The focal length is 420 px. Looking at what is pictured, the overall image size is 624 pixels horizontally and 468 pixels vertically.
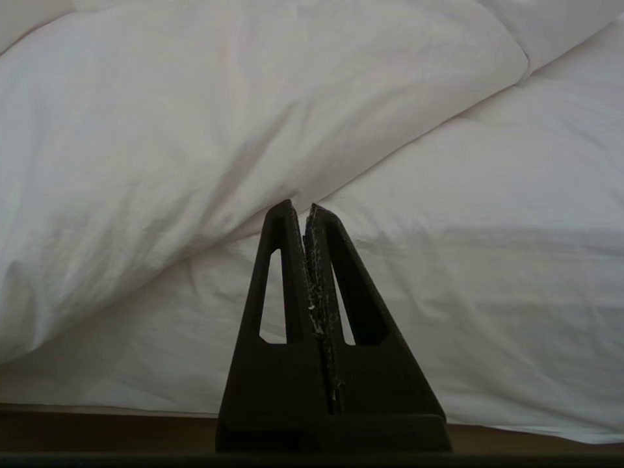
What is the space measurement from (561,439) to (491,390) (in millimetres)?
110

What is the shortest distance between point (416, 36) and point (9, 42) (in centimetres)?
35.0

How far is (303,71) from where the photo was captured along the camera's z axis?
0.33m

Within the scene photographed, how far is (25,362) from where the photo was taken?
39.5 cm

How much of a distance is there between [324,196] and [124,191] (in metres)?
0.15

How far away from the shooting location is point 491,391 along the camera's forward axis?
40.3 centimetres

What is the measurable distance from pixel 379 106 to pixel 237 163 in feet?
0.41

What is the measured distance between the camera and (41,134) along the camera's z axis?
0.947ft

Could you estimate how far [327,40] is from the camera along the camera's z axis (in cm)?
35.4

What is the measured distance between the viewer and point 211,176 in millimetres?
289

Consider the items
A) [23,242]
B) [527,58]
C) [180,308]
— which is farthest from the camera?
[527,58]

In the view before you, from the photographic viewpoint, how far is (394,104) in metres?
0.34

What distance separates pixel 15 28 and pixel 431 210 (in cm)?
38.5

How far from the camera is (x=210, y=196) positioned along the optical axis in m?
0.29

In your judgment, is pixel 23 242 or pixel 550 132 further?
pixel 550 132

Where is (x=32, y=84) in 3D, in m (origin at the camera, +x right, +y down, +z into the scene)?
(-0.220, -0.118, 0.310)

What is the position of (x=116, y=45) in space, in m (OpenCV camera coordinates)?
(-0.163, -0.157, 0.335)

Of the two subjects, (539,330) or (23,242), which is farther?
(539,330)

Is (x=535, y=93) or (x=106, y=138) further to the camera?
(x=535, y=93)

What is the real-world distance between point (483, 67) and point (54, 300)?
16.31 inches

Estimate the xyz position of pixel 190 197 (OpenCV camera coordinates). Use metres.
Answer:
(-0.085, -0.026, 0.286)

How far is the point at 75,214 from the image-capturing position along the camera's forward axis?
0.27 m

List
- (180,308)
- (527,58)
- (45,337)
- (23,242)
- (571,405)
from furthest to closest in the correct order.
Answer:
(527,58)
(571,405)
(180,308)
(45,337)
(23,242)
